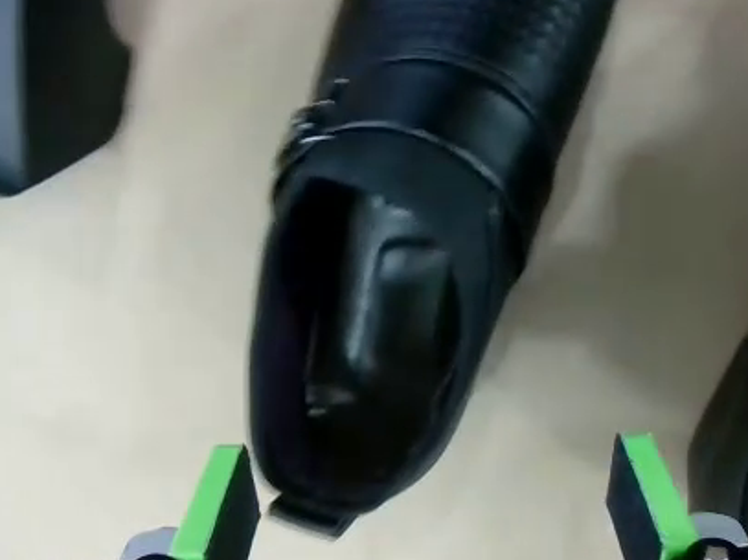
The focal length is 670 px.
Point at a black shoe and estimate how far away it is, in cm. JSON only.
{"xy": [416, 168], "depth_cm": 15.6}
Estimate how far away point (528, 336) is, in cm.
25.7
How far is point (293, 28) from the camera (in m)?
0.246
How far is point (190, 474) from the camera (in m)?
0.318
